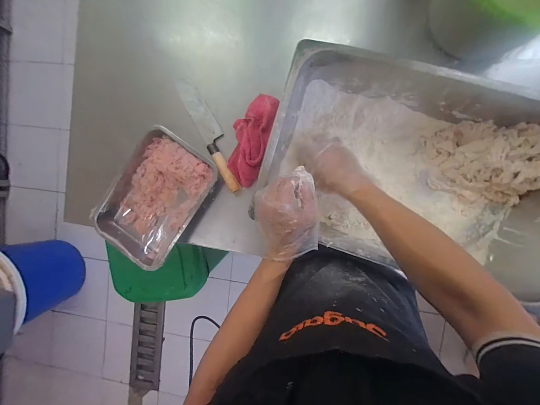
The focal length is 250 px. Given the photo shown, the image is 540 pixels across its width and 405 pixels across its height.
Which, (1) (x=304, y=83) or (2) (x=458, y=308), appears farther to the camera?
(1) (x=304, y=83)

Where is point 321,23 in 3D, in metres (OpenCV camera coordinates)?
(0.118, -0.415, 0.571)

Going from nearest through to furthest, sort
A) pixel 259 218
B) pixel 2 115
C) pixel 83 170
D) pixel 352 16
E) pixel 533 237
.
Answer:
pixel 259 218 → pixel 533 237 → pixel 352 16 → pixel 83 170 → pixel 2 115

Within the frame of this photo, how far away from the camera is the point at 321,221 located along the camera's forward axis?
1.791 feet

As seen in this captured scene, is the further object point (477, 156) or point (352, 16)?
point (352, 16)

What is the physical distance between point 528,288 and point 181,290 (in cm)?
95.6

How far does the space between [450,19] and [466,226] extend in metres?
0.430

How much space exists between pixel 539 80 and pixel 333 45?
45.6 cm

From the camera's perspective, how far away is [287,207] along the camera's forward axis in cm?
38.1

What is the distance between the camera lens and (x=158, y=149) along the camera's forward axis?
59.4 centimetres

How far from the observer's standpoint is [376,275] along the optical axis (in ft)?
1.499

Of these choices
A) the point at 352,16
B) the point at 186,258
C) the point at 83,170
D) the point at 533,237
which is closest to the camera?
the point at 533,237

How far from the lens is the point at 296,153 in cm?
55.5

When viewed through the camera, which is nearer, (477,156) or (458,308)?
(458,308)

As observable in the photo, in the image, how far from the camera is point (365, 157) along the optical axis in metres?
0.554

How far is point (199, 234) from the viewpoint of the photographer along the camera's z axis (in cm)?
64.4

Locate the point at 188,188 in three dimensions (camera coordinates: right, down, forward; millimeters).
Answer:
(-201, -34, 605)

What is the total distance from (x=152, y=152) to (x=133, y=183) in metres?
0.097

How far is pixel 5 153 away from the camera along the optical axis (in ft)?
6.194

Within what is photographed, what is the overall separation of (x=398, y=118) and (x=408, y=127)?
0.095ft

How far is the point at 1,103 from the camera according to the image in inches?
75.57

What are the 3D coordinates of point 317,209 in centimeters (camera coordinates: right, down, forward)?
(10.7, 1.5, 55.1)

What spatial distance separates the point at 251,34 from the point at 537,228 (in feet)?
2.380
